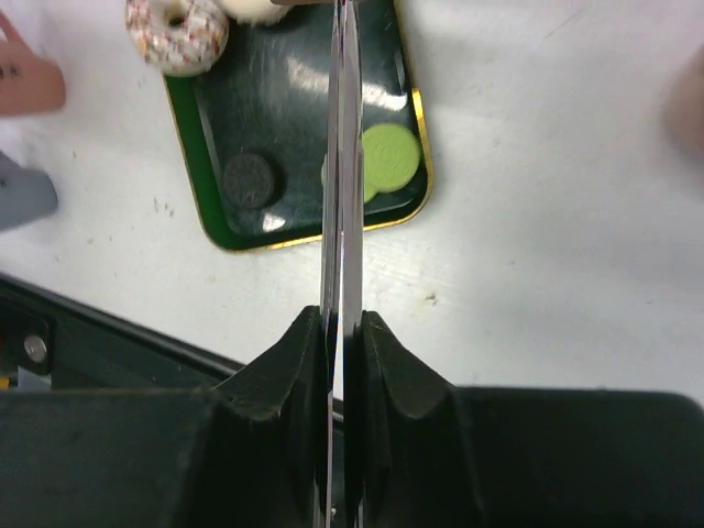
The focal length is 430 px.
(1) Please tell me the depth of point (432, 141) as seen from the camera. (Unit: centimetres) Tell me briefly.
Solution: From the viewpoint of this photo, point (432, 141) is 29.4 centimetres away.
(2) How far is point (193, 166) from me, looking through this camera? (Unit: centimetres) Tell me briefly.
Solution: From the viewpoint of this photo, point (193, 166) is 33.2 centimetres away.
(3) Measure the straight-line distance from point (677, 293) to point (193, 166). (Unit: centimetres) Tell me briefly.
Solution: Going straight from point (677, 293) to point (193, 166) covers 34.4 centimetres.
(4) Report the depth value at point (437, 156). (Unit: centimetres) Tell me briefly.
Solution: In this image, the depth of point (437, 156) is roughly 29.5 centimetres.
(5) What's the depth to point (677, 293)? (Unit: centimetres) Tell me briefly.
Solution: The camera is separated from point (677, 293) by 26.7 centimetres.
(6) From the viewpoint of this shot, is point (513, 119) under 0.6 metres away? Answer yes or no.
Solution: Yes.
